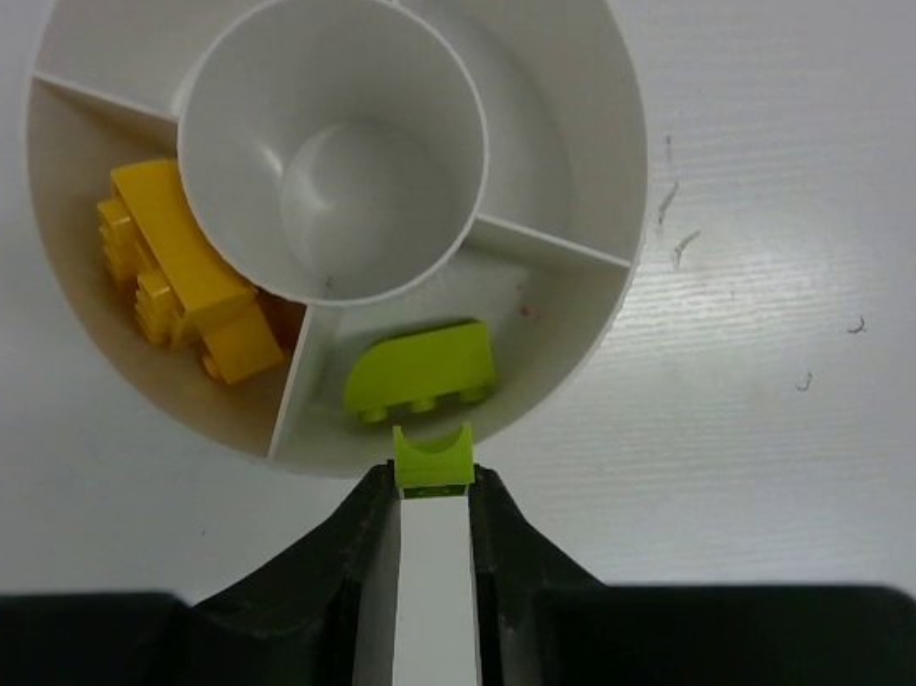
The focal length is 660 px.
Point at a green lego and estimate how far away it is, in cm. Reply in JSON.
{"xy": [413, 369], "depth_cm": 19.6}
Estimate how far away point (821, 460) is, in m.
0.277
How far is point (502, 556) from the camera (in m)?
0.091
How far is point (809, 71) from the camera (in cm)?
25.1
